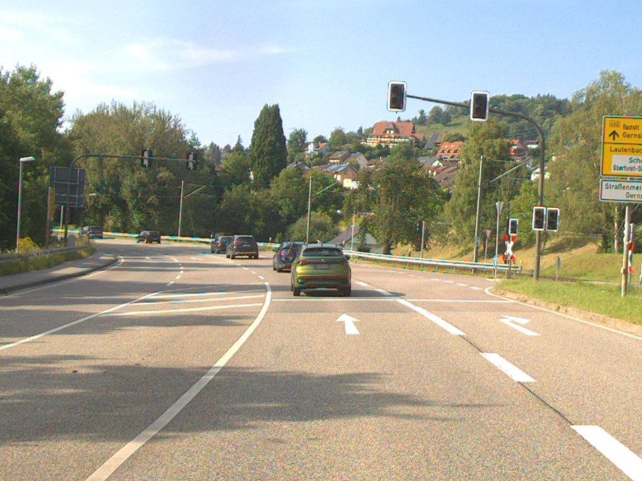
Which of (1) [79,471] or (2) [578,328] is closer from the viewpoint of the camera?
(1) [79,471]

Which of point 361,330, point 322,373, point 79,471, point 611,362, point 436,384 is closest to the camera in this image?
point 79,471

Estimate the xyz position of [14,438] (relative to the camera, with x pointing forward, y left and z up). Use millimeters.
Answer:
(8076, 2361, -1459)

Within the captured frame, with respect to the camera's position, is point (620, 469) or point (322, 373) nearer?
point (620, 469)

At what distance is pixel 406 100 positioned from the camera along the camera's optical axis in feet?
115

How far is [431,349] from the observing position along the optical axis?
14.7 m

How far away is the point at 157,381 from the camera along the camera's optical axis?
11314 mm

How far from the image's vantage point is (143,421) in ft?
28.5

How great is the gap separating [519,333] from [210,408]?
919 cm

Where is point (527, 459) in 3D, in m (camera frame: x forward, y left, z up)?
(7.24, -1.48, -1.51)

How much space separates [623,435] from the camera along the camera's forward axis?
26.8 ft

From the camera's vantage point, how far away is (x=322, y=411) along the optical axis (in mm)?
9317

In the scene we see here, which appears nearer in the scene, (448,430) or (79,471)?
(79,471)

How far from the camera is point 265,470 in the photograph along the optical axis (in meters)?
6.80

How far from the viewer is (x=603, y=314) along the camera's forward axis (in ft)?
68.2

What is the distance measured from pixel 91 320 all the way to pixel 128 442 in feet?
40.8

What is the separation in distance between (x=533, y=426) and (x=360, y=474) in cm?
237

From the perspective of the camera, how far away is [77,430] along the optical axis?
8.49 m

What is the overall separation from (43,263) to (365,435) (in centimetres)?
3871

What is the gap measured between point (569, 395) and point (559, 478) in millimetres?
3783

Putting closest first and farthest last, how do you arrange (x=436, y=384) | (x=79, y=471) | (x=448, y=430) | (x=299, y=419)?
1. (x=79, y=471)
2. (x=448, y=430)
3. (x=299, y=419)
4. (x=436, y=384)

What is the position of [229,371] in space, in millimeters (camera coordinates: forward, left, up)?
(12276, 1083, -1499)

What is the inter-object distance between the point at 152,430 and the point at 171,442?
0.64m
